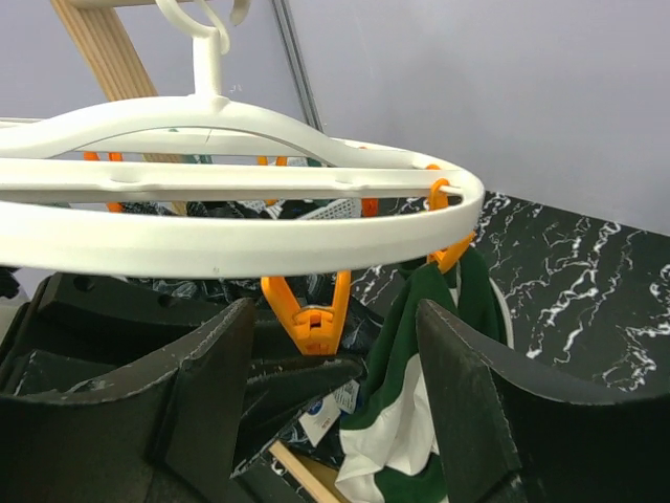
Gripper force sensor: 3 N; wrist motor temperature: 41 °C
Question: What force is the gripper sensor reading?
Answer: The gripper force sensor reads 3 N.

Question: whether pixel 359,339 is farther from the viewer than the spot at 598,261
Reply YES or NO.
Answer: NO

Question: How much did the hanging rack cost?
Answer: Can't tell from the photo

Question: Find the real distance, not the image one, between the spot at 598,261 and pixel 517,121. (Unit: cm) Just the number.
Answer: 29.1

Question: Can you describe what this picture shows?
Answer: A white oval hanging rack with orange clips is seen close up above two dark gripper fingers, with a green and white cloth hanging from it and a black surface with white veins behind.

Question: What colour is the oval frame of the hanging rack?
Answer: White

